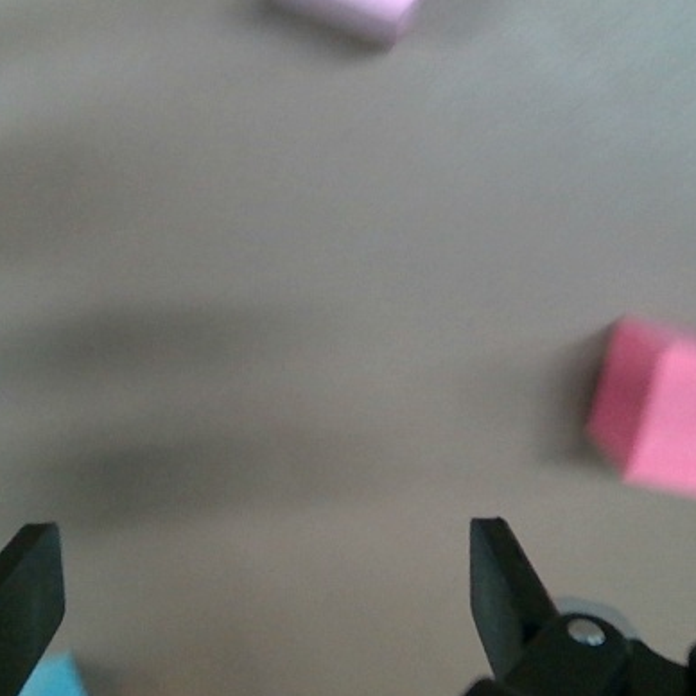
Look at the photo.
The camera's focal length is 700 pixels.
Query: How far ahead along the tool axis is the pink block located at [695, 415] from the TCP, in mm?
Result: Approximately 123 mm.
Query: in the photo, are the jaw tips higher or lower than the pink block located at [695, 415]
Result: The jaw tips are lower in the photo.
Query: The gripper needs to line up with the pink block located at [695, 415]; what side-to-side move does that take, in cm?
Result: Roughly 17.2 cm right for the pink block located at [695, 415].
